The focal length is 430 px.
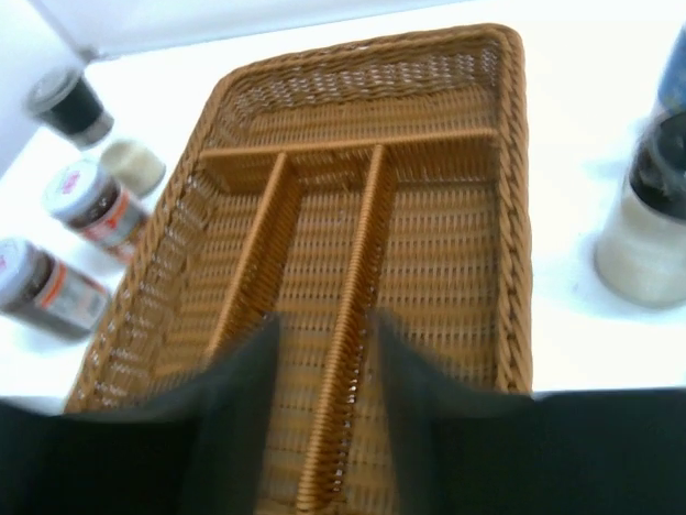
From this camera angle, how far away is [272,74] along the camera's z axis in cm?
43.6

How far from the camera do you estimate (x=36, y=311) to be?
0.36 m

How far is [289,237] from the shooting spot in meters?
0.37

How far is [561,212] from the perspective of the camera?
321mm

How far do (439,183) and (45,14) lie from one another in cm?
75.3

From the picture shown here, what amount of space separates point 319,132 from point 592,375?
316 mm

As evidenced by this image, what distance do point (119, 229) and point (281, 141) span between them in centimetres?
17.8

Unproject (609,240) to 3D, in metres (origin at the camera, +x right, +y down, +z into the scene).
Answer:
(0.161, -0.010, 0.259)

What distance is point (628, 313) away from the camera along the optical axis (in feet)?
0.89

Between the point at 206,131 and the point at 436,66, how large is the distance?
222 mm

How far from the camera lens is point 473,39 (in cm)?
36.5

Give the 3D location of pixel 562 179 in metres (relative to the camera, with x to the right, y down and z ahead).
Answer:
(0.171, -0.060, 0.335)

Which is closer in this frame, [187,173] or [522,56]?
[522,56]

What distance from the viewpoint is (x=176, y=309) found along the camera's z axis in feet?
1.21

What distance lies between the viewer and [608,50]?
1.277 ft

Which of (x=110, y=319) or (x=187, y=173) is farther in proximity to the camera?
(x=187, y=173)

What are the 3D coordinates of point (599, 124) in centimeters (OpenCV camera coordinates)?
(20.9, -10.8, 35.0)

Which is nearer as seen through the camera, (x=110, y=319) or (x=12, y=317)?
(x=110, y=319)

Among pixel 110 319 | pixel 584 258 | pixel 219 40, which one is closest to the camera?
pixel 584 258

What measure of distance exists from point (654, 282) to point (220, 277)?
31.5 centimetres

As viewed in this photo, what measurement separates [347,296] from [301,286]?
0.09 meters

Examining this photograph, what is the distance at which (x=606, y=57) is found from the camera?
38.5 centimetres

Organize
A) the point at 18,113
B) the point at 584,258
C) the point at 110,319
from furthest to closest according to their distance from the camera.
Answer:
the point at 18,113 → the point at 110,319 → the point at 584,258
